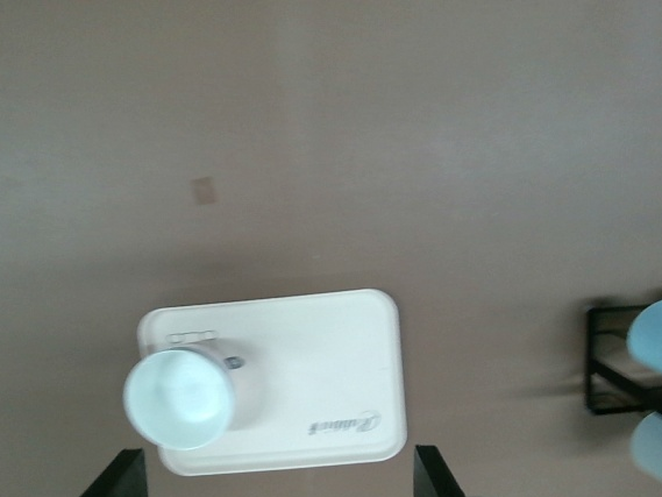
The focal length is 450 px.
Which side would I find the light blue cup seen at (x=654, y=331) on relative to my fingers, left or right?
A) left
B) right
B
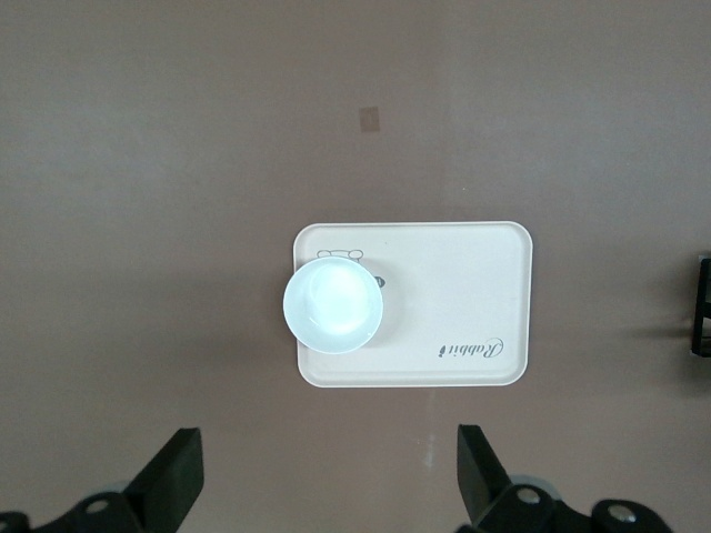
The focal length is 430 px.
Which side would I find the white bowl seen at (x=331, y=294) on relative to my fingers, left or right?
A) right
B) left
B
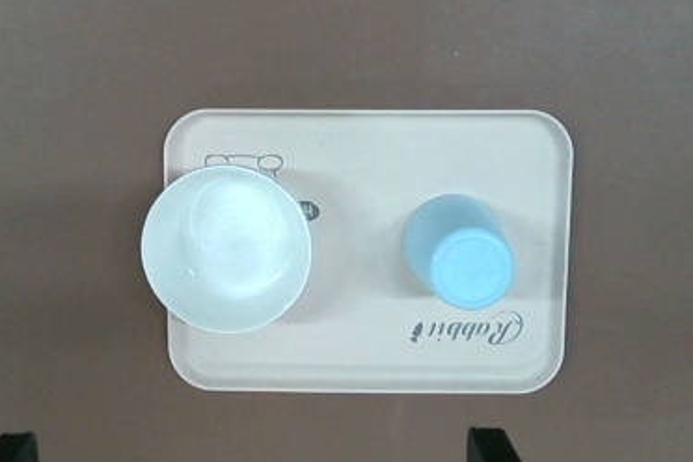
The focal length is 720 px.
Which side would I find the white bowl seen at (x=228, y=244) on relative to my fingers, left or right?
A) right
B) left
B
